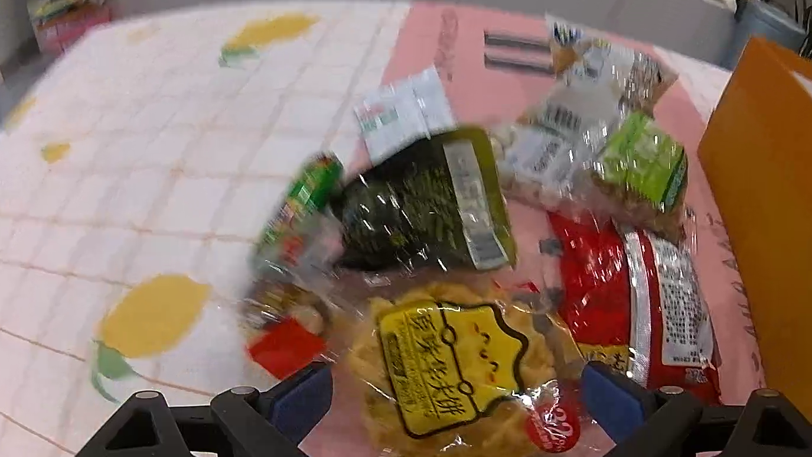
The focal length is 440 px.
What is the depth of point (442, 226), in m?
0.202
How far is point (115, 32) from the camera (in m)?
0.388
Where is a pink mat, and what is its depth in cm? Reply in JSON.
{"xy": [443, 45], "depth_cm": 35.7}
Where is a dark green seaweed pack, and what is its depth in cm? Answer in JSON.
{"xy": [425, 205], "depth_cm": 20.7}
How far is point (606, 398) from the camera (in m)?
0.117
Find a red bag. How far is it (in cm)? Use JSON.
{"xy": [632, 294], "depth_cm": 19.2}
